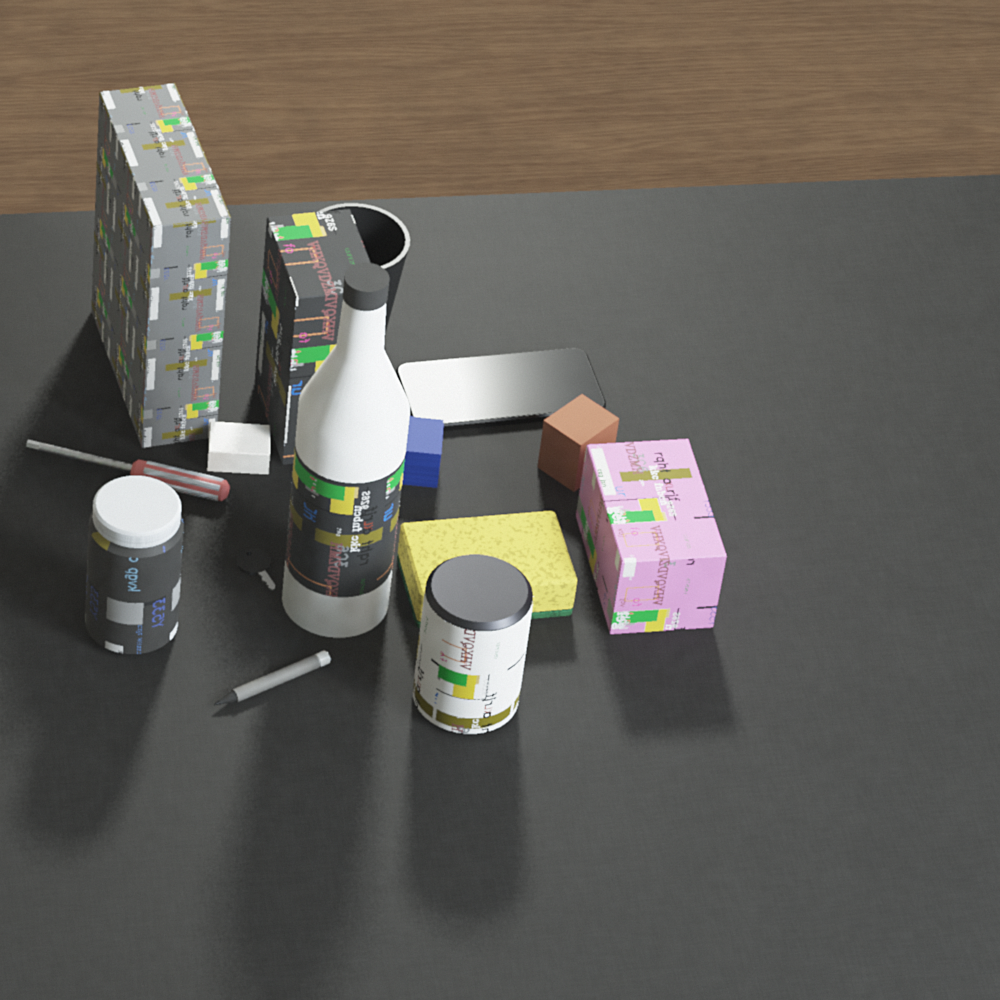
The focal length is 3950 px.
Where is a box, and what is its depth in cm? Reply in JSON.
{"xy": [159, 263], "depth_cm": 279.2}
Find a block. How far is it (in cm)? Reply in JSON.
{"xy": [239, 448], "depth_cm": 289.2}
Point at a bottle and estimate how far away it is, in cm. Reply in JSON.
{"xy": [347, 473], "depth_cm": 268.0}
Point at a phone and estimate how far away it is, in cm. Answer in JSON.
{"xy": [498, 387], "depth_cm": 298.7}
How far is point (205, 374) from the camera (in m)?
2.88
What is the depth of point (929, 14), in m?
4.88
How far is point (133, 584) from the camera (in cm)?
270.2
